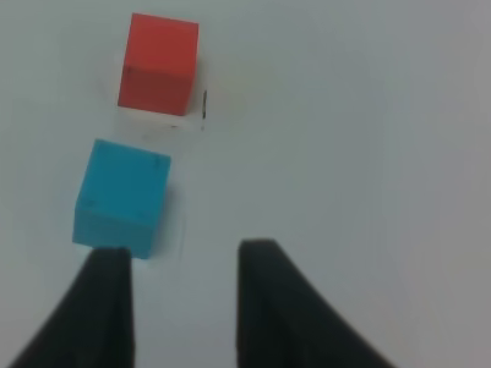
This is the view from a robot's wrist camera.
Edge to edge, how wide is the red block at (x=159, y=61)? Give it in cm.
3.9 centimeters.

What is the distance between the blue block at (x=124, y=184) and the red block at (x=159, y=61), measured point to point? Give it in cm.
7.8 centimeters.

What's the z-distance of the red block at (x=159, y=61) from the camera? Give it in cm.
40.7 centimeters.

